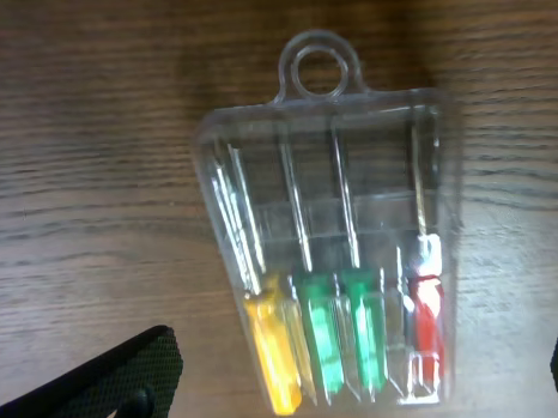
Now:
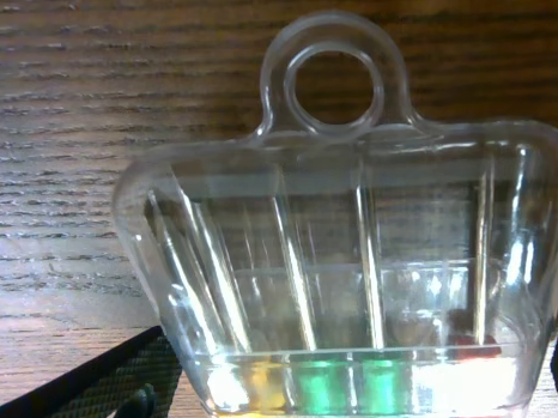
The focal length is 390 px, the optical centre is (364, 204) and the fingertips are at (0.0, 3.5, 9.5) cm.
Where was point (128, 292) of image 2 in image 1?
[176, 231]
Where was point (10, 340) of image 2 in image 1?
[85, 275]
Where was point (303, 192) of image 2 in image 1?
[302, 145]
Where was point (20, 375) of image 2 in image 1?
[88, 307]
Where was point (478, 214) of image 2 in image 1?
[412, 160]
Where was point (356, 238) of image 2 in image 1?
[336, 179]
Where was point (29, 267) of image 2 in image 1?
[109, 212]
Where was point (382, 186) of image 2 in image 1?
[349, 137]
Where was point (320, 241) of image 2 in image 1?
[312, 182]
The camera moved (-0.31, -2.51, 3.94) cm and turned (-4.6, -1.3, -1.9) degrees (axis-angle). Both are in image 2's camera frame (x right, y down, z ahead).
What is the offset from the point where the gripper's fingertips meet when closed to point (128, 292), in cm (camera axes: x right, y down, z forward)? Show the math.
Same point in image 1: (176, 231)
Lens distortion: small
Without the rotation = (176, 231) rotated by (4.6, 1.3, 1.9) degrees = (187, 194)
Parallax in y = 194 - 292 = -98 px
Pixels from centre = 194 - 204 = -10 px
Depth = (focal length * move down - pixels from centre * move ahead) / parallax = (390 * (-2.51) - (-10) * 3.94) / (-98) = (-978.9 - (-39.4)) / (-98) = -939.5 / (-98) = 9.6 cm
Right of the camera = (x - centre x) * depth / focal length = (128 - 364) * 9.6 / 390 = -5.8 cm
Down from the camera = (y - centre y) * depth / focal length = (292 - 204) * 9.6 / 390 = 2.2 cm
From the fingertips = (right, down, depth) - fingertips = (-5.8, 2.2, 9.6) - (0.0, 3.5, 9.5) = (-5.8, -1.3, 0.1) cm
Between the fingers? no
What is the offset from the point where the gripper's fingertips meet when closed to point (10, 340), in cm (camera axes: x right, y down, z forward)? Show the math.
Same point in image 1: (85, 275)
Lens distortion: small
Without the rotation = (85, 275) rotated by (4.6, 1.3, 1.9) degrees = (99, 233)
Parallax in y = 233 - 340 = -107 px
Pixels from centre = 233 - 204 = 29 px
Depth = (focal length * move down - pixels from centre * move ahead) / parallax = (390 * (-2.51) - 29 * 3.94) / (-107) = (-978.9 - 114.26) / (-107) = -1093.16 / (-107) = 10.2 cm
Right of the camera = (x - centre x) * depth / focal length = (10 - 364) * 10.2 / 390 = -9.3 cm
Down from the camera = (y - centre y) * depth / focal length = (340 - 204) * 10.2 / 390 = 3.6 cm
From the fingertips = (right, down, depth) - fingertips = (-9.3, 3.6, 10.2) - (0.0, 3.5, 9.5) = (-9.3, 0.1, 0.7) cm
Between the fingers? no
